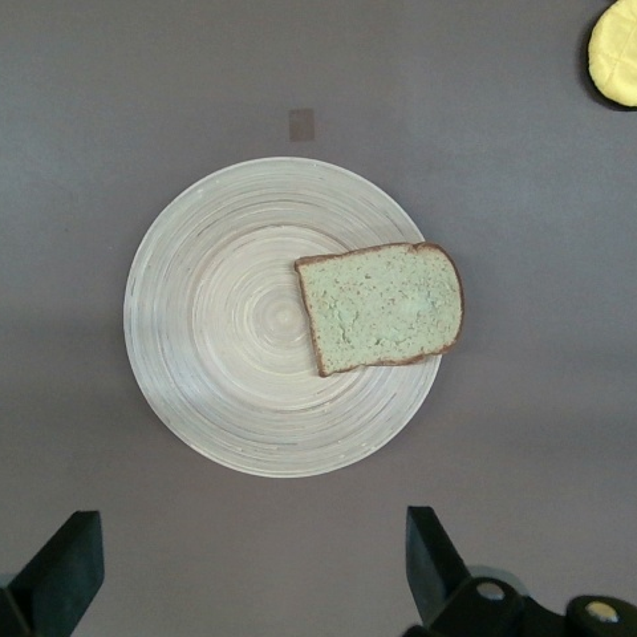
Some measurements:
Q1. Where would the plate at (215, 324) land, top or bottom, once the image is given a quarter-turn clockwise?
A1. top

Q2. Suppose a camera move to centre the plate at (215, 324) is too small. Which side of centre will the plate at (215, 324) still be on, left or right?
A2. left

